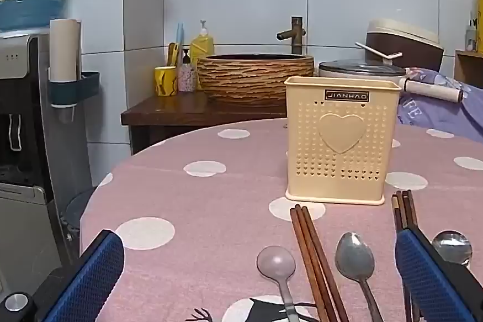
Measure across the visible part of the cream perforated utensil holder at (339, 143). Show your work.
Actual span ≈ 13.0 cm
Edges: (288, 138), (391, 142)
Span in pixels = √((391 - 288)² + (142 - 138)²) = 103 px
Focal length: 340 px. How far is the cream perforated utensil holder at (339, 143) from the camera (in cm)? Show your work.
Distance = focal length × actual span / span in pixels = 340 × 13.0 / 103 = 42.9 cm
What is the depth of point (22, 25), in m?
0.758
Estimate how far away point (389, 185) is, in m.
0.481
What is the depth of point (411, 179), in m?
0.500
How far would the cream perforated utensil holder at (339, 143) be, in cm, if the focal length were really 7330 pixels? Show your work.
Distance = focal length × actual span / span in pixels = 7330 × 13.0 / 103 = 925.1 cm
